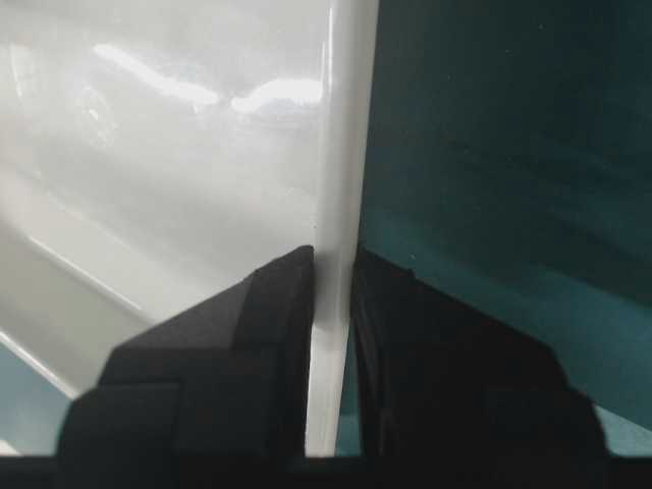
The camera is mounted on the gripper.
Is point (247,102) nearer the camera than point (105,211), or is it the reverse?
point (247,102)
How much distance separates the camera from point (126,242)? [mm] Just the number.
249
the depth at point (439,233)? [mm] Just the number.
171
